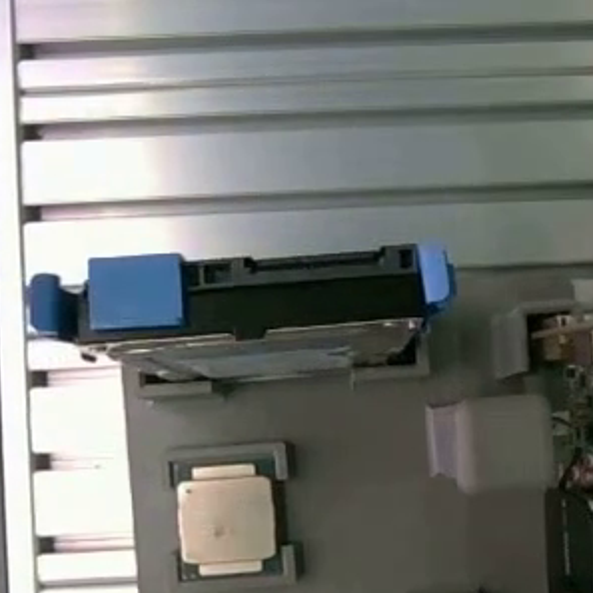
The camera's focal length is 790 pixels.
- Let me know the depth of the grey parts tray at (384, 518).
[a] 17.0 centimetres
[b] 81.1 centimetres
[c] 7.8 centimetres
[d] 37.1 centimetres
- d
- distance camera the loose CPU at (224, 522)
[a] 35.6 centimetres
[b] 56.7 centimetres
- a
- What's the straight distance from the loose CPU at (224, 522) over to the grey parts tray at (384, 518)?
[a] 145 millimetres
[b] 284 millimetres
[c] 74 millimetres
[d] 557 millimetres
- c
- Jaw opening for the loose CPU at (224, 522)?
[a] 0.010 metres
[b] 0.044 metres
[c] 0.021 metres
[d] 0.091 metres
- b
